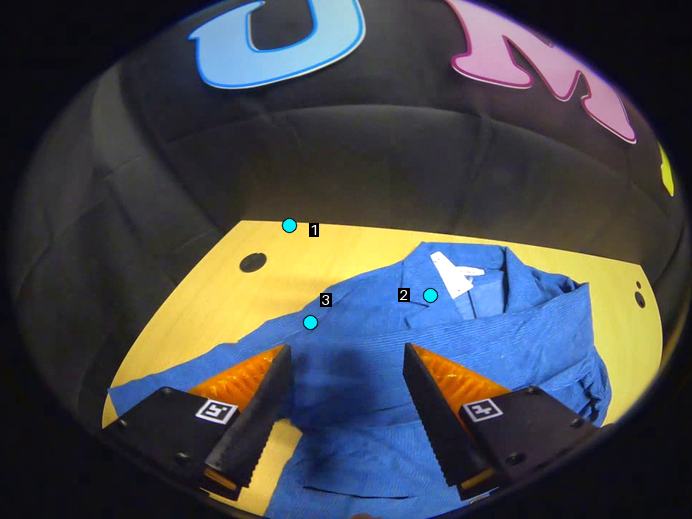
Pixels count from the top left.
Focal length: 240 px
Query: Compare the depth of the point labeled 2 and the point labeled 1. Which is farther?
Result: point labeled 1
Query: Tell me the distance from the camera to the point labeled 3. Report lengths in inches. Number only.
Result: 11
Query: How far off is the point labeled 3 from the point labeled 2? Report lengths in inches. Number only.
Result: 6
